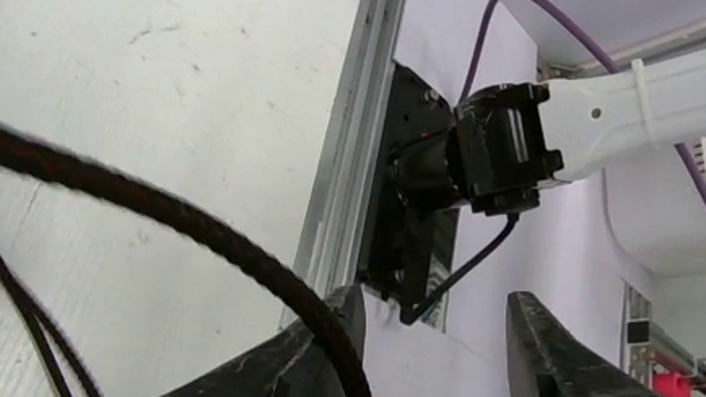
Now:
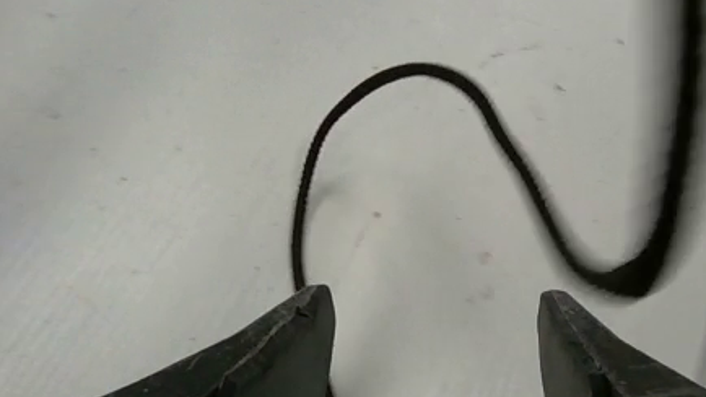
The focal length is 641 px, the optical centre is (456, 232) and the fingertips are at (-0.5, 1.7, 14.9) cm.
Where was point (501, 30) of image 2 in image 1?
[147, 8]
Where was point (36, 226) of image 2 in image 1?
out of view
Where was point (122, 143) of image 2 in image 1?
out of view
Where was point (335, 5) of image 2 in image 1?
out of view
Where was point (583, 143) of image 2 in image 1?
[215, 117]
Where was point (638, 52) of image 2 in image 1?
[258, 42]
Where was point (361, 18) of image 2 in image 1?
out of view
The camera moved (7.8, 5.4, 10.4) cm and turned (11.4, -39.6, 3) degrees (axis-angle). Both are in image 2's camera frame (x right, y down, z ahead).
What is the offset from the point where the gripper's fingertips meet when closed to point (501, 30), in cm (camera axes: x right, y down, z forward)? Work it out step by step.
Same point in image 1: (147, 8)
Lens distortion: small
Corrected for the turn = (147, 8) rotated by (-11.4, 39.6, -3) degrees = (611, 162)
Disparity in y = 162 - 30 = 132 px
Pixels from centre = 162 - 232 = -70 px
Depth = (focal length * move down - pixels from centre * move ahead) / disparity = (641 * 5.4 - (-70) * 10.4) / 132 = (3461.4 - (-728)) / 132 = 4189.4 / 132 = 31.7 cm
Right of the camera = (x - centre x) * depth / focal length = (501 - 456) * 31.7 / 641 = 2.2 cm
Down from the camera = (y - centre y) * depth / focal length = (30 - 232) * 31.7 / 641 = -10.0 cm
From the fingertips = (right, down, depth) - fingertips = (2.2, -10.0, 31.7) - (-0.5, 1.7, 14.9) = (2.7, -11.7, 16.8) cm
If I closed now, would that point be between the fingertips? no
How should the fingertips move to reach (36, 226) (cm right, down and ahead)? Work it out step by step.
Same point in image 1: out of view, so can't triangulate
Depth by eye: about 23.1 cm
Right of the camera: about -15.3 cm
Down from the camera: about -0.2 cm
From the fingertips = (right, down, depth) - fingertips = (-15.3, -0.2, 23.1) - (-0.5, 1.7, 14.9) = (-14.8, -1.9, 8.2) cm
If I closed now, would that point be between the fingertips? no
